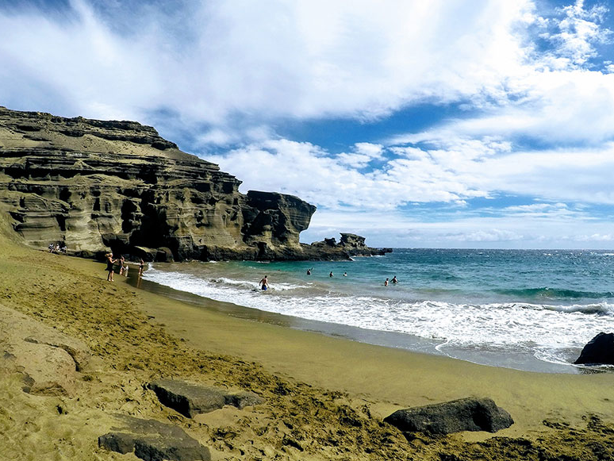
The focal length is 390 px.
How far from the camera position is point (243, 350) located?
33.1 feet

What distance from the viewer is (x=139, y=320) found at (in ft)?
38.2

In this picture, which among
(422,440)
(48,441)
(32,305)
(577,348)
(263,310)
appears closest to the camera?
(48,441)

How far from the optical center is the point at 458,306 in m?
19.6

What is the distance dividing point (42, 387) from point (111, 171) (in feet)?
193

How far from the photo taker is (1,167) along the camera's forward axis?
4666cm

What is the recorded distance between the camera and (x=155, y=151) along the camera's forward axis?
73146mm

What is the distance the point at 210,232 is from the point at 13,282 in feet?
159

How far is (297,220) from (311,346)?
64.6 metres

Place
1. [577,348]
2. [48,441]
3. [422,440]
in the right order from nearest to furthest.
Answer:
[48,441]
[422,440]
[577,348]

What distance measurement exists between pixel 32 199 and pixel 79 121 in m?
32.8

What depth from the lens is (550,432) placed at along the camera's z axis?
6228mm

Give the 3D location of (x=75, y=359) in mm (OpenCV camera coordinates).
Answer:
(-3668, 2049, 6240)

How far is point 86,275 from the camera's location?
22.6 m

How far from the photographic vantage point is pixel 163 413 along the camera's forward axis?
545 centimetres

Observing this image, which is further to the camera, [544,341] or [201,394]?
[544,341]

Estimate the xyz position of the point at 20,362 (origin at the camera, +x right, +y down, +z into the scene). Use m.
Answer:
(-3.85, 1.78, 5.30)

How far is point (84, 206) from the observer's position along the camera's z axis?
49.2 meters

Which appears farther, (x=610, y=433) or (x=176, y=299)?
(x=176, y=299)

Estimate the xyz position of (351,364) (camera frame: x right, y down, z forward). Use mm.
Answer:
(1129, 3359, 9601)

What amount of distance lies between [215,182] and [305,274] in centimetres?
3033

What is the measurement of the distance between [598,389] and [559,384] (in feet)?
2.56
